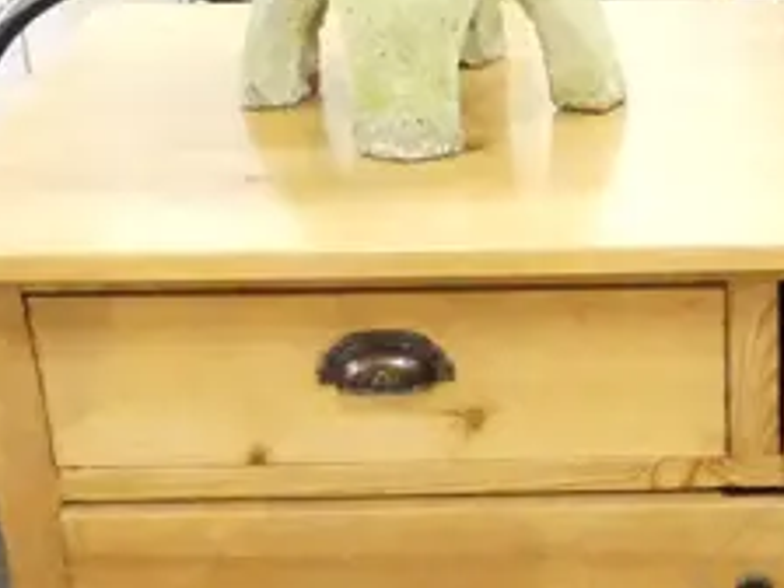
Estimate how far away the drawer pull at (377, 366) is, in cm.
158.3
